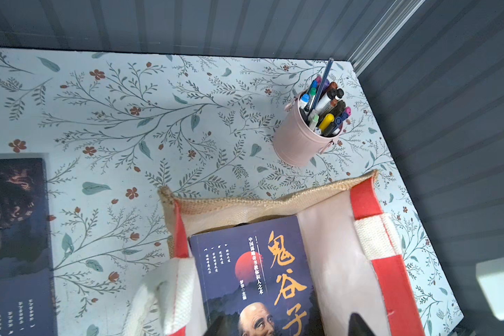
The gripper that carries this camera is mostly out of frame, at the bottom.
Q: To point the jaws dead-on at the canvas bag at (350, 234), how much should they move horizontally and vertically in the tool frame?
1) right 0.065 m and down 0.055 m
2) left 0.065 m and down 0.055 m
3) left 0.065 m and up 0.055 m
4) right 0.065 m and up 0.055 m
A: 1
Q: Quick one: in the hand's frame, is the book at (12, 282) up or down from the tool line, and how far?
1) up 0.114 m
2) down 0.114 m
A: 2
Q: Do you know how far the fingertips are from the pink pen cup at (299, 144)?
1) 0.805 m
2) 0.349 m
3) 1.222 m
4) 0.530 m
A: 2
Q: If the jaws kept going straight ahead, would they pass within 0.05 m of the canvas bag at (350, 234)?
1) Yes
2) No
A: 2
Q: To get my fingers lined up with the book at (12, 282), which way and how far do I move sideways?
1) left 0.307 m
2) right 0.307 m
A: 1
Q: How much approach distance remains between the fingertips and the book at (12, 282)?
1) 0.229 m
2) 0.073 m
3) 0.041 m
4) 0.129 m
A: 4
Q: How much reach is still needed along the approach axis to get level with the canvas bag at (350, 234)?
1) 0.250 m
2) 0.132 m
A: 2
